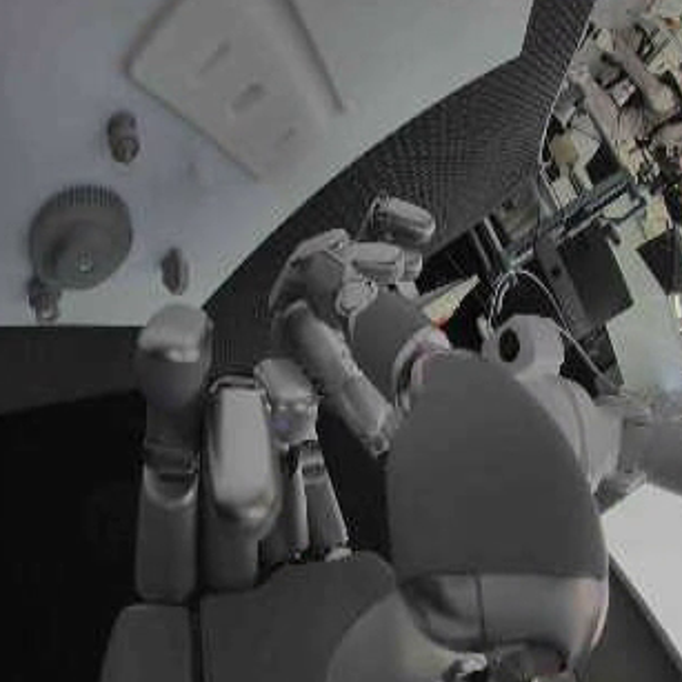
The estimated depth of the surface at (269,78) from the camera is 0.13 m.
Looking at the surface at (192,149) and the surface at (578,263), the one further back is the surface at (578,263).
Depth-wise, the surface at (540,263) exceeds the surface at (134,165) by 0.87 m.
